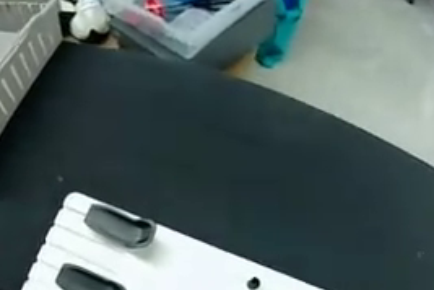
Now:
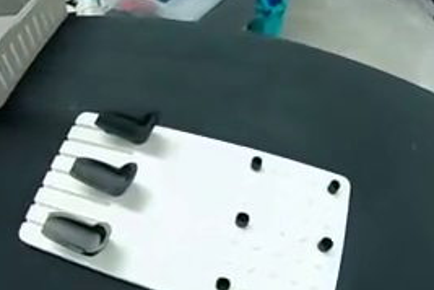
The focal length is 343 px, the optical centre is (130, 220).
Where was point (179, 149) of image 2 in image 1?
[178, 256]
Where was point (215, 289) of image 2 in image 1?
out of view
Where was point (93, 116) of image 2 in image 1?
[84, 203]
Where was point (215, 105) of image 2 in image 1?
[219, 196]
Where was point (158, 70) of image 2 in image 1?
[160, 140]
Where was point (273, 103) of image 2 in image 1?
[283, 198]
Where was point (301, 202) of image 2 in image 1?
out of view
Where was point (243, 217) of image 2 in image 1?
out of view
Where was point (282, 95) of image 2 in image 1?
[294, 187]
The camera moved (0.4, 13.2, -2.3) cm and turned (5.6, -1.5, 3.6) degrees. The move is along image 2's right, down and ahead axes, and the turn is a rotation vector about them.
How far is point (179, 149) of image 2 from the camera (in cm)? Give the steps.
Match in image 1: (178, 256)
Lens distortion: small
With the camera's turn undone = (178, 256) rotated by (-5.6, 1.5, -3.6) degrees = (191, 287)
Parallax in y = 287 - 149 = 138 px
Pixels from centre = 287 - 220 = 67 px
Depth = (focal length * move down - pixels from centre * move ahead) / parallax = (343 * 13.2 - 67 * (-2.3)) / 138 = (4527.6 - (-154.1)) / 138 = 4681.7 / 138 = 33.9 cm
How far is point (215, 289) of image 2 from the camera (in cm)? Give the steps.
Match in image 1: out of view, so can't triangulate
Depth by eye: about 28.0 cm
